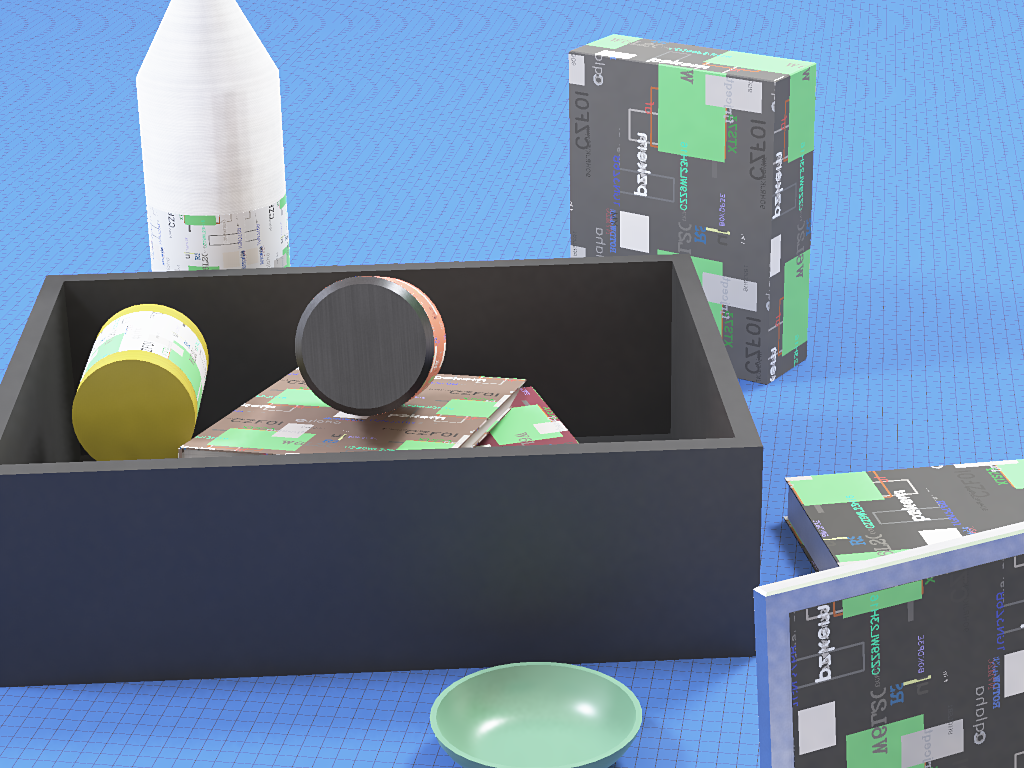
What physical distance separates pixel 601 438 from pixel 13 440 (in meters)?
0.403

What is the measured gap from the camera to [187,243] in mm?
1394

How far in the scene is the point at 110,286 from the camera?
1385 mm

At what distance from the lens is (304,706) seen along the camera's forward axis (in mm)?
1138

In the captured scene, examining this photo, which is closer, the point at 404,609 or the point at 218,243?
the point at 404,609

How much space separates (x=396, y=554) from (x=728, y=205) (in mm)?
452

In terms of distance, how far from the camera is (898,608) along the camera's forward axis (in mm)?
787

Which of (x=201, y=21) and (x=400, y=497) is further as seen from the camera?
(x=201, y=21)

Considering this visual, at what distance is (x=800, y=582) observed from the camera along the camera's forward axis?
770mm

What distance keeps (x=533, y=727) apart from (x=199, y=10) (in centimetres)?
50.9

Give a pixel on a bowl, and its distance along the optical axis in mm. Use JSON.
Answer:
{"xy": [536, 717], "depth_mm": 1114}

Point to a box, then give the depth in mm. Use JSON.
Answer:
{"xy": [701, 180], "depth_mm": 1498}

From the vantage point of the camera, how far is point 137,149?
6.821 ft

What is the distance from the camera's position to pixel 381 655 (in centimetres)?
116.6

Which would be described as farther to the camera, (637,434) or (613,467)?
(637,434)

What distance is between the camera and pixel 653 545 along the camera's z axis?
115.0cm

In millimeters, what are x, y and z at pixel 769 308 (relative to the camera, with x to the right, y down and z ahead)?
(172, -50, 1500)

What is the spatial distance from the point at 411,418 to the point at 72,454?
0.252 meters

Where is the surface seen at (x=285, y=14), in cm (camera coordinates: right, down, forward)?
(-26.0, -42.4, 258.3)
